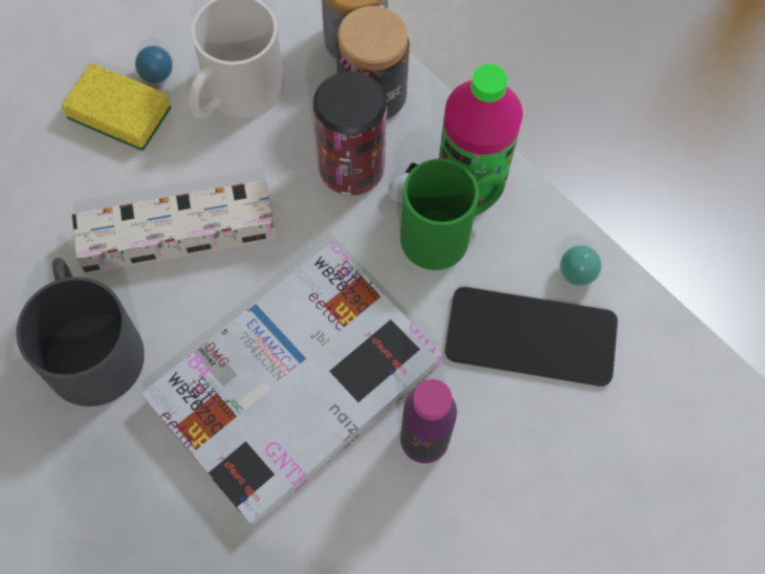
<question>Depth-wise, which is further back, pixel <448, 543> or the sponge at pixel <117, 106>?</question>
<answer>The sponge at pixel <117, 106></answer>
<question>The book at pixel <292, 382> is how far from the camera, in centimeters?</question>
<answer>91.7 centimetres</answer>
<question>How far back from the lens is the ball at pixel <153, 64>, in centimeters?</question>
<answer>103.7 centimetres</answer>
